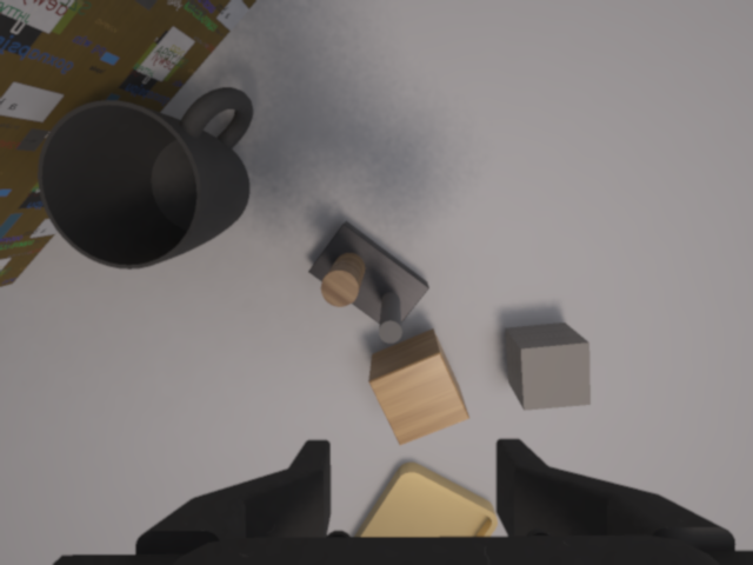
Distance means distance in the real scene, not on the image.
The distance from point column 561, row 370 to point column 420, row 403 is 3.3 in.
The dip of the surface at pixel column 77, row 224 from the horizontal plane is 89°.
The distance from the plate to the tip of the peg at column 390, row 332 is 2.3 in.
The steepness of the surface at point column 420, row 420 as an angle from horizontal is 0°.
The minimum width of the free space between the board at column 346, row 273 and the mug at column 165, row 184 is 2.1 in.
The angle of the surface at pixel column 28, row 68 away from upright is 0°.
